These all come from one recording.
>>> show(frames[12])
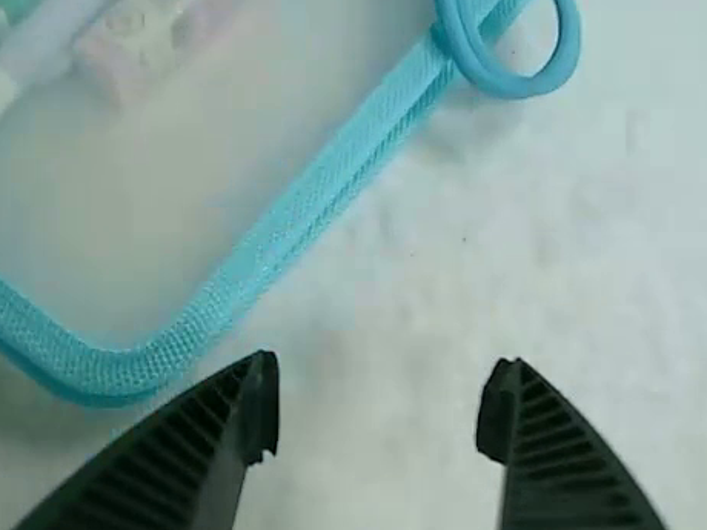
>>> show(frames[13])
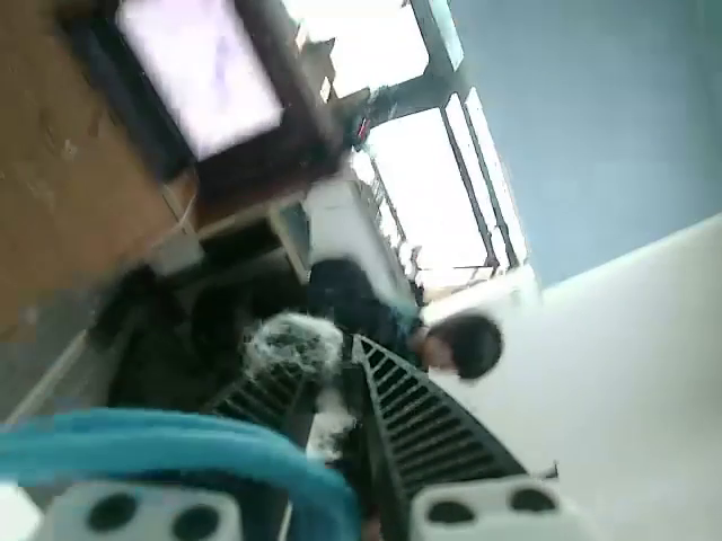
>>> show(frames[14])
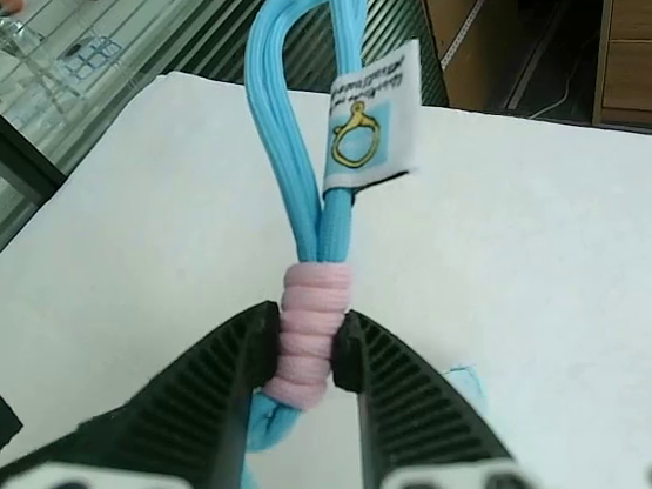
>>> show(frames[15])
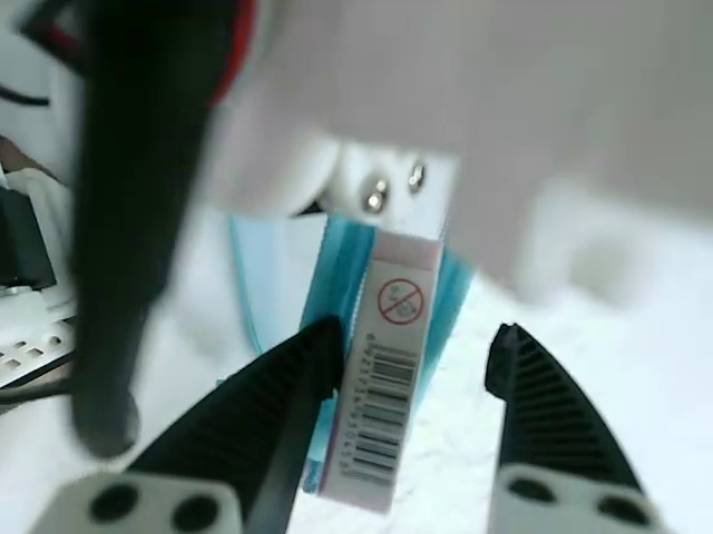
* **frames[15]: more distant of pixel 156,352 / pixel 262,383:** Pixel 156,352.
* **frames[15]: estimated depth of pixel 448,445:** 33 centimetres.
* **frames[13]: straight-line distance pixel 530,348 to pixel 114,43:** 170 centimetres.
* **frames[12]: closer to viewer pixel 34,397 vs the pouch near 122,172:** Pixel 34,397.
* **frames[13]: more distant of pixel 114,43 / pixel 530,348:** Pixel 530,348.
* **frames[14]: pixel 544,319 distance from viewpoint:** 32 centimetres.
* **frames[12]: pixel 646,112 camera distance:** 24 centimetres.
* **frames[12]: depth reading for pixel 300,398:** 19 centimetres.
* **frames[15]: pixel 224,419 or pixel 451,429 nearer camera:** Pixel 224,419.
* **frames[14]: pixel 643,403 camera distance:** 28 centimetres.
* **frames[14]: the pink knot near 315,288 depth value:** 13 centimetres.
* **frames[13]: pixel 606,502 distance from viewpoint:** 223 centimetres.
